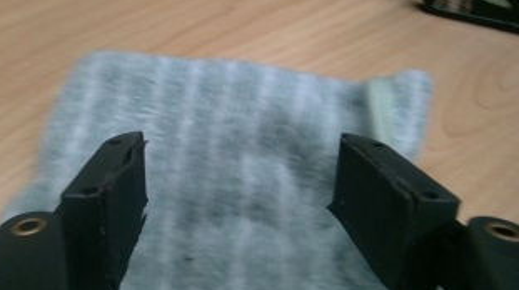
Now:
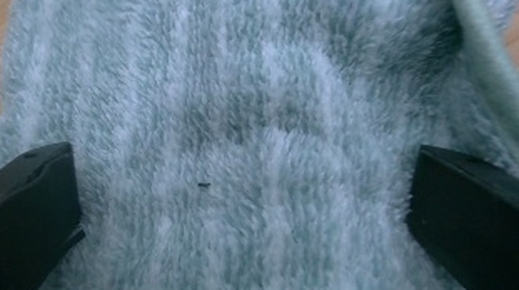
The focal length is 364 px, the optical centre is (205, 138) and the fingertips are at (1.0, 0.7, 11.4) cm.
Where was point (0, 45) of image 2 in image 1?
[41, 120]
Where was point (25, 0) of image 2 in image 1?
[70, 92]
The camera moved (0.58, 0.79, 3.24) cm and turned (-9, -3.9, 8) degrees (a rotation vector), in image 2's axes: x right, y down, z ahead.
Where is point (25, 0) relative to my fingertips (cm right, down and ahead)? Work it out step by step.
Match in image 1: (70, 92)
Lens distortion: small
Without the rotation = (70, 92) rotated by (9, 3.9, -8) degrees = (85, 52)
Disparity in x = 85 − 25 = 60 px
Pixels from centre = 85 − 205 = -120 px
Depth = (focal length × move right − pixels from centre × move ahead) ÷ disparity = (364 × 0.58 − (-120) × 3.24) ÷ 60 = (211.12 − (-388.8)) ÷ 60 = 599.92 ÷ 60 = 10.0 cm
Right of the camera = (x − centre x) × depth ÷ focal length = (25 − 205) × 10.0 ÷ 364 = -4.9 cm
Down from the camera = (y − centre y) × depth ÷ focal length = (0 − 138) × 10.0 ÷ 364 = -3.8 cm
Offset = (right, down, depth) − fingertips = (-4.9, -3.8, 10.0) − (1.0, 0.7, 11.4) = (-5.9, -4.5, -1.4) cm
Between the fingers? no
